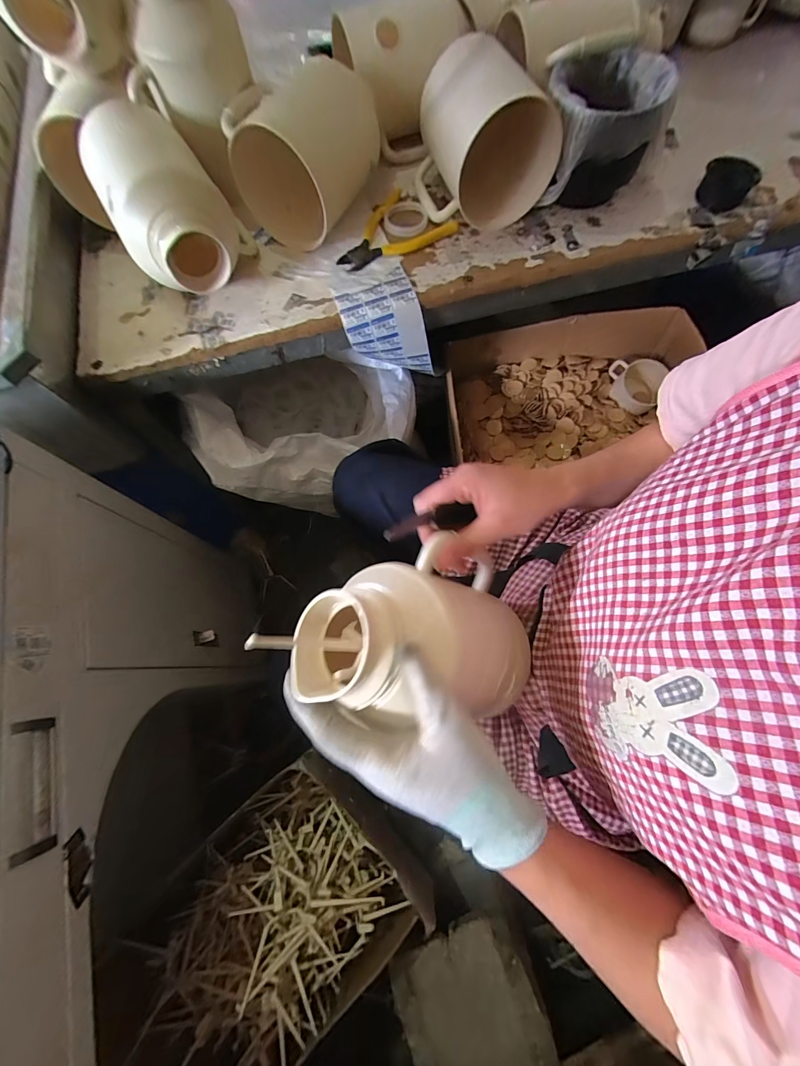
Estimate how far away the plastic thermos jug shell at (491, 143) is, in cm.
51.1
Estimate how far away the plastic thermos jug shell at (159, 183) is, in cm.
48.7
